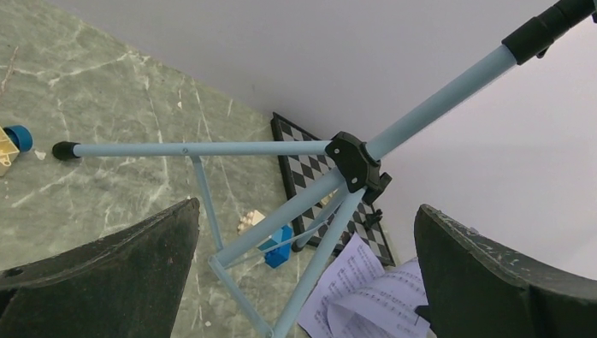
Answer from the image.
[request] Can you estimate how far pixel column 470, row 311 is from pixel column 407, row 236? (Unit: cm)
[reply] 90.9
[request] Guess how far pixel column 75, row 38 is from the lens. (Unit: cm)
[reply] 54.0
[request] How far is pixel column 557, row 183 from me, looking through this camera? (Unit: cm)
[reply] 76.5
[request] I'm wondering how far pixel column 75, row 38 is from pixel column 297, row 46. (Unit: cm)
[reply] 36.3
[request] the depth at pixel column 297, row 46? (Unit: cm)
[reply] 71.2
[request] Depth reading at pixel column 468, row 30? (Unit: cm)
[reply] 78.6
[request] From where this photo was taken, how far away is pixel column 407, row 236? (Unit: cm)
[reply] 95.5
